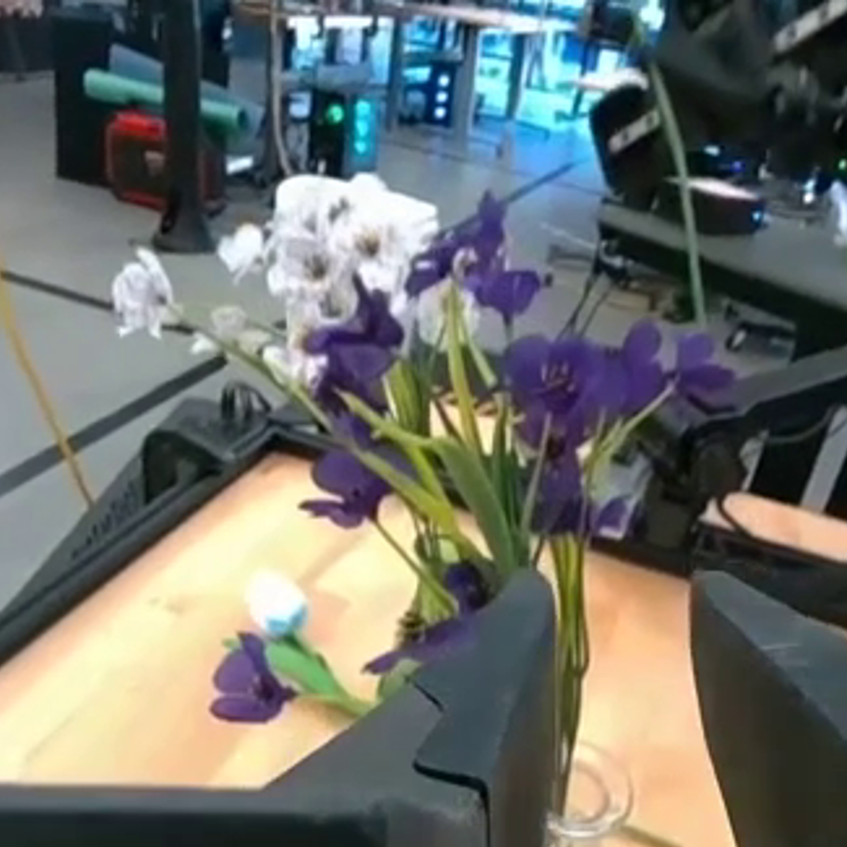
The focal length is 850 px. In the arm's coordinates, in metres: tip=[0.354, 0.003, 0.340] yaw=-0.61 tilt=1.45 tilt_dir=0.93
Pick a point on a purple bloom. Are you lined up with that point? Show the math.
Purple bloom: at (342, 478)
Spot straight below the gripper: below the image
Error right in the image ≈ -0.059 m
Error up in the image ≈ 0.131 m
Image right, in the arm's axes = (cos(yaw), sin(yaw)) = (cos(-0.61), sin(-0.61)) = (0.820, -0.573)
Image up, in the arm's axes = (-sin(yaw), cos(yaw)) = (0.573, 0.820)
Move = error right × image right + error up × image up = -0.059 × (0.820, -0.573) + 0.131 × (0.573, 0.820) = (0.027, 0.141) m
Target = tip + move = (0.354, 0.003) + (0.027, 0.141) = (0.381, 0.144) m
Distance to move = √(0.027² + 0.141²) = 0.144 m
Lined up (within 0.02 m)? 0.144 ≥ 0.02, so no
